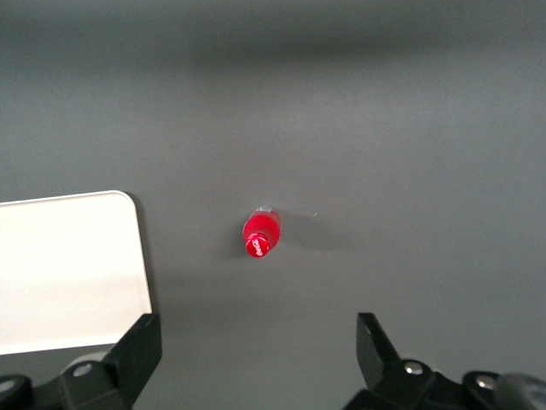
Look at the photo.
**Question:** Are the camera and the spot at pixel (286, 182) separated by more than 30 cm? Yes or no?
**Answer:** Yes.

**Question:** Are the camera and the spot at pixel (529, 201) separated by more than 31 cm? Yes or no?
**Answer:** Yes.

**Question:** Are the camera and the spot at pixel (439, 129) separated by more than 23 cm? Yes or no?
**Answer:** Yes.

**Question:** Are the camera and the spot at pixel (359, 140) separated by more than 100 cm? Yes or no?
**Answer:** No.

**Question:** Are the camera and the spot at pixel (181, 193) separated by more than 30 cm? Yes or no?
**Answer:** Yes.

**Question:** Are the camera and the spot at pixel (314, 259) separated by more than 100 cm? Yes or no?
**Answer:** No.

